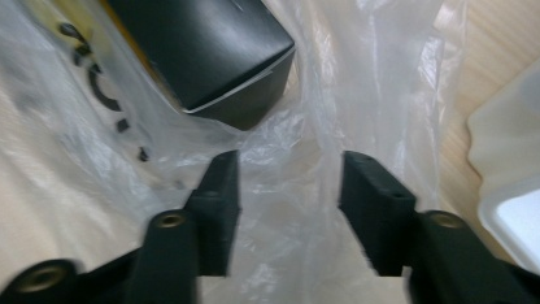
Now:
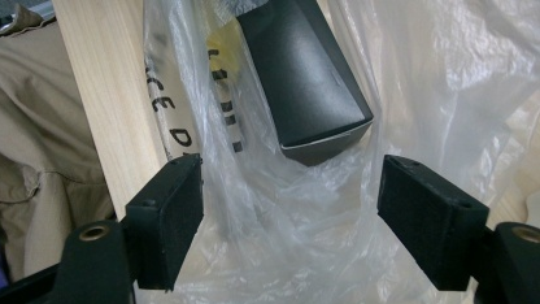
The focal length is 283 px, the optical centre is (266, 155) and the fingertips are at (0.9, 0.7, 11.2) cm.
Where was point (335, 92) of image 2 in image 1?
[238, 21]
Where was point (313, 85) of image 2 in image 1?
[206, 17]
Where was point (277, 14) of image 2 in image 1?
out of view
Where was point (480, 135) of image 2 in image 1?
[412, 52]
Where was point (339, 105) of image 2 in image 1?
[247, 37]
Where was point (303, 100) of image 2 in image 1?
[197, 41]
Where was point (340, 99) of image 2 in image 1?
[247, 28]
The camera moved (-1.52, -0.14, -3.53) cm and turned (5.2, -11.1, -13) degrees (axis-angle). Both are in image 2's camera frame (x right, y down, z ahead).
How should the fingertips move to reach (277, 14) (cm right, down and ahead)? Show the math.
Same point in image 1: out of view, so can't triangulate
Depth ≈ 16.8 cm
Right of the camera = (x - centre x) * depth / focal length = (277 - 266) * 16.8 / 283 = 0.7 cm
Down from the camera = (y - centre y) * depth / focal length = (14 - 155) * 16.8 / 283 = -8.4 cm
Offset = (right, down, depth) - fingertips = (0.7, -8.4, 16.8) - (0.9, 0.7, 11.2) = (-0.2, -9.1, 5.6) cm
Is that point where the fingertips would close? no
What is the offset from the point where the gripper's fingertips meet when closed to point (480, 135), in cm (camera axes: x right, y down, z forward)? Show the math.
Same point in image 1: (412, 52)
Lens distortion: too large to triangulate
Depth ≈ 18.4 cm
Right of the camera ≈ 14.1 cm
Down from the camera ≈ -1.3 cm
Offset = (right, down, depth) - fingertips = (14.1, -1.3, 18.4) - (0.9, 0.7, 11.2) = (13.2, -2.0, 7.2) cm
Is that point where the fingertips would close? no
